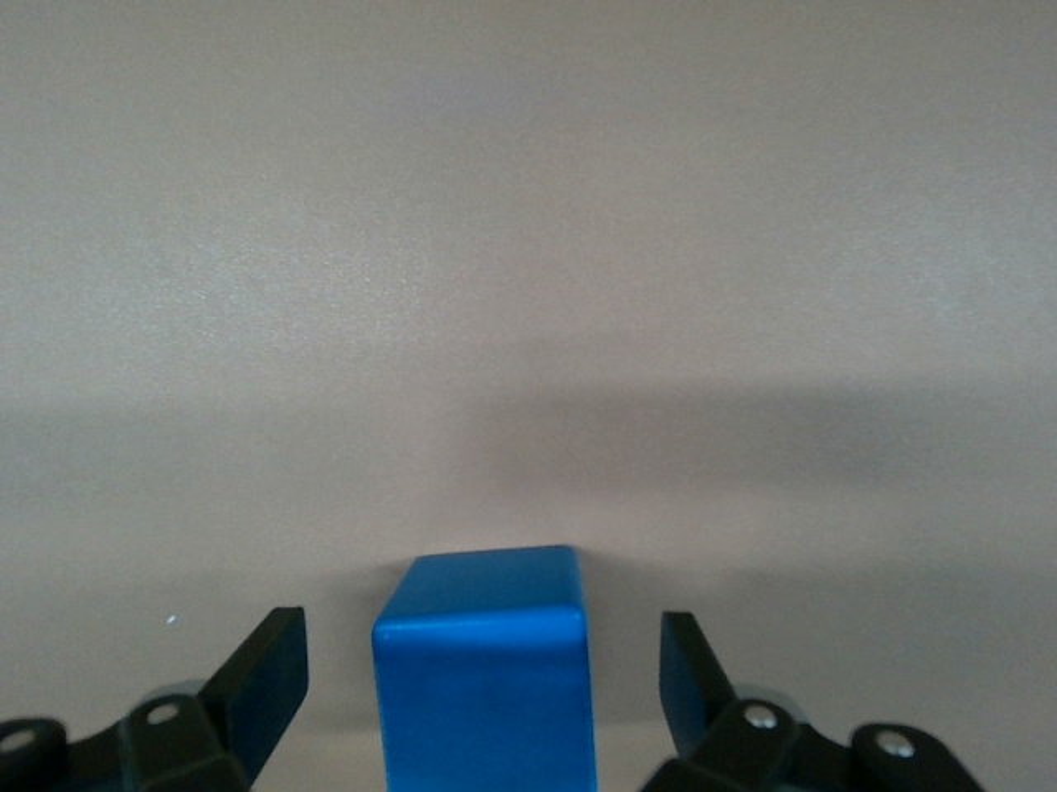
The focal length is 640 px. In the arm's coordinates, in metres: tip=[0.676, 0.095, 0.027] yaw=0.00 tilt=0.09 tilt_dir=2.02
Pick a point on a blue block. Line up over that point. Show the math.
Blue block: pixel (484, 665)
Going straight down, the gripper lands at: (490, 630)
Offset right in the picture ≈ 0.000 m
Offset up in the picture ≈ -0.001 m
Picture right, in the arm's axes = (cos(yaw), sin(yaw)) = (cos(0.00), sin(0.00)) = (1.000, 0.000)
Picture up, in the arm's axes = (-sin(yaw), cos(yaw)) = (0.000, 1.000)
Move = offset right * picture right + offset up * picture up = 0.000 * (1.000, 0.000) + (-0.001) * (0.000, 1.000) = (0.000, -0.001) m
Target = tip + move = (0.676, 0.095) + (0.000, -0.001) = (0.676, 0.094) m
Length of the move = sqrt(0.000^2 + (-0.001)^2) = 0.001 m
Lined up to begin with (within 0.02 m)? 0.001 < 0.02, so yes
